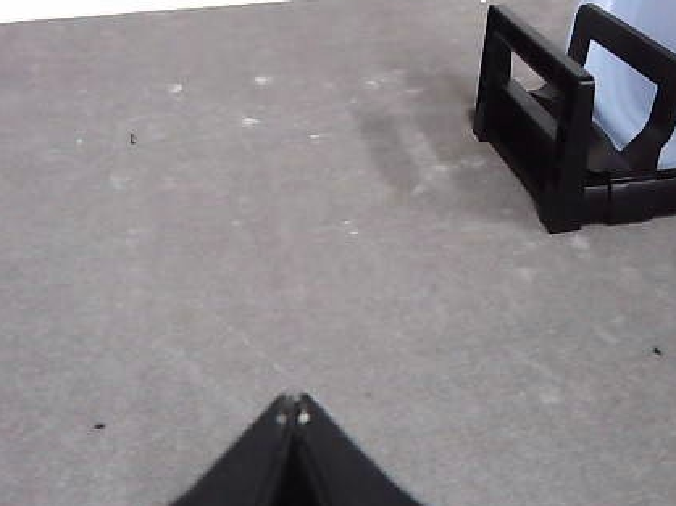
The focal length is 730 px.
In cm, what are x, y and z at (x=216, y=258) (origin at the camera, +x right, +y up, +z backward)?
(-5.8, -0.3, -35.0)

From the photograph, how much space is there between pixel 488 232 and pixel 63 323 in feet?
0.674

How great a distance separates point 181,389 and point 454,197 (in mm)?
190

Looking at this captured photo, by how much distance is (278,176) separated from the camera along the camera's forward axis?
41.8cm

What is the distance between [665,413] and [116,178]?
0.987ft

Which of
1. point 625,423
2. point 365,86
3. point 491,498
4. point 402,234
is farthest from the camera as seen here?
point 365,86

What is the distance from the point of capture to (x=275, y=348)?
29.8 centimetres

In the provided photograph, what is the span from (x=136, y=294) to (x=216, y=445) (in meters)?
0.099

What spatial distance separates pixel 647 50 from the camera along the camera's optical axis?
36.6 centimetres

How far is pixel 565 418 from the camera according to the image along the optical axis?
0.269 metres

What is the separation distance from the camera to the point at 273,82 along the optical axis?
52.9 cm

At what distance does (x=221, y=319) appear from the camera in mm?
313

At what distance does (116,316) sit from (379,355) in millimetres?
116

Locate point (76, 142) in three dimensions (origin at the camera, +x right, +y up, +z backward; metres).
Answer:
(-0.163, 0.069, -0.450)

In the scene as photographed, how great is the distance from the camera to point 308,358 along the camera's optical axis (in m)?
0.293

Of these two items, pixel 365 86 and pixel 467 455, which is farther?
pixel 365 86

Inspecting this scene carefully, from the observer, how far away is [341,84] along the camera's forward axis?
52.6 centimetres

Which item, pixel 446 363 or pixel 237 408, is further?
pixel 446 363

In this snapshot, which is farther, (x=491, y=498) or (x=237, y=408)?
(x=237, y=408)

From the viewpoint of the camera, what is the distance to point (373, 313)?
317mm

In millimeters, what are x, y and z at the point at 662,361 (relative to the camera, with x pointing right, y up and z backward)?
(125, -42, -293)

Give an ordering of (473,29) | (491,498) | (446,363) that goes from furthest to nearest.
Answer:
(473,29) > (446,363) > (491,498)

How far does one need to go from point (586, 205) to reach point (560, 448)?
0.151m
